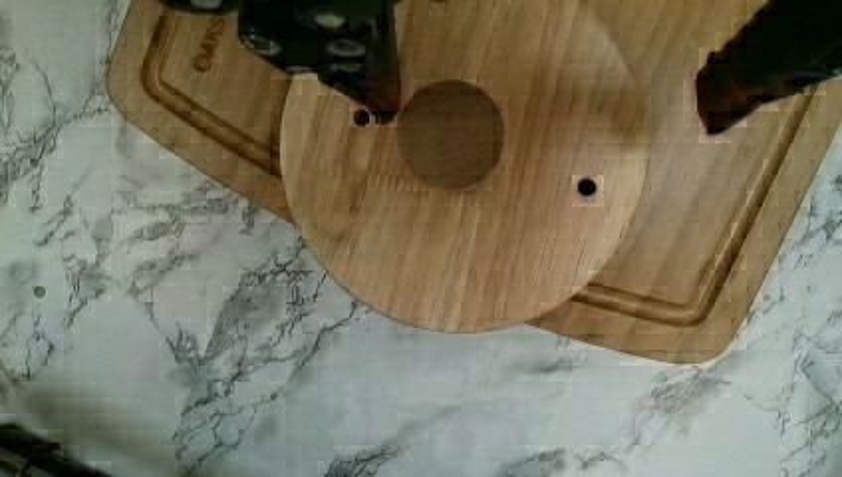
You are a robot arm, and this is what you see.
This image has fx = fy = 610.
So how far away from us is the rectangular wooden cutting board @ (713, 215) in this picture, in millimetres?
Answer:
257 millimetres
